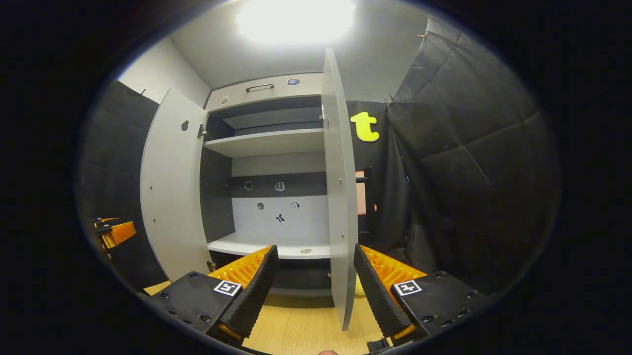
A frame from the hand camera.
How far away from the viewer does pixel [418, 205] sit?
A: 3.6 inches
B: 7.3 inches
-> B: 7.3 inches
nearer the camera? pixel [242, 217] or pixel [369, 152]
A: pixel [369, 152]
B: pixel [242, 217]
-> B: pixel [242, 217]
Could you tell me how far apart pixel [375, 102] and pixel [271, 71] really are?
A: 12.3 inches
B: 26.9 inches
-> A: 12.3 inches
Find the distance between pixel [375, 102] and the camera.
A: 10.4 inches
B: 15.1 inches
-> A: 10.4 inches
